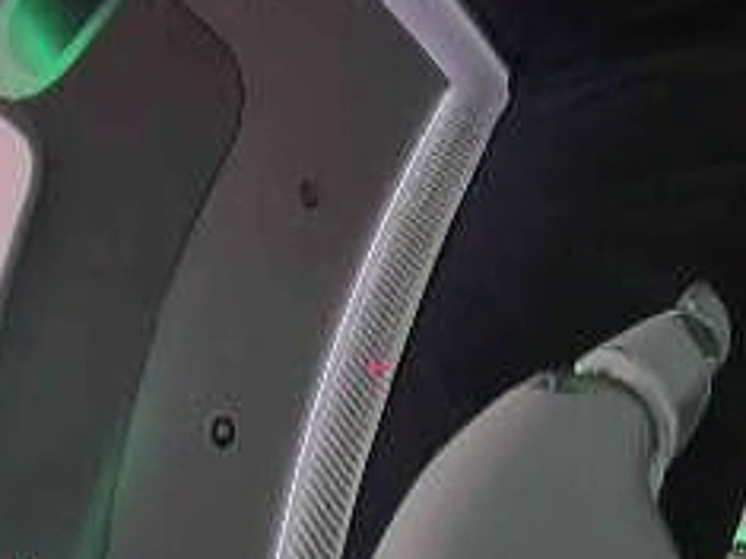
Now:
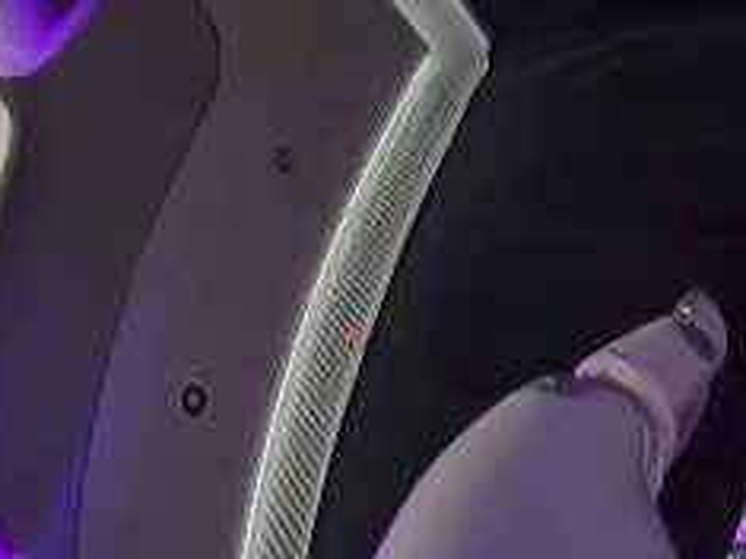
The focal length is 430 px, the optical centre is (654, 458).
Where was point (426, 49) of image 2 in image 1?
[447, 82]
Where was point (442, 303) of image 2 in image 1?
[469, 335]
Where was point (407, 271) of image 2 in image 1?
[434, 303]
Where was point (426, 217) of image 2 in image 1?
[452, 249]
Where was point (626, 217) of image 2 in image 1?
[651, 248]
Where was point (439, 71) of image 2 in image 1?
[461, 104]
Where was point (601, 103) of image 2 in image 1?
[623, 132]
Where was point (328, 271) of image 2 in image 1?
[355, 303]
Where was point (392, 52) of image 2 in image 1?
[414, 86]
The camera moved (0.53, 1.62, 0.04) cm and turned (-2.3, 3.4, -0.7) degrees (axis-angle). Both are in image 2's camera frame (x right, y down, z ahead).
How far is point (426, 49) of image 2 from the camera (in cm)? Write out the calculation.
In image 1: (447, 82)
Lens distortion: too large to triangulate
Depth ≈ 124.5 cm
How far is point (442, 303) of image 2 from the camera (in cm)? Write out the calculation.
In image 1: (469, 335)
Lens distortion: too large to triangulate
Depth ≈ 109.1 cm
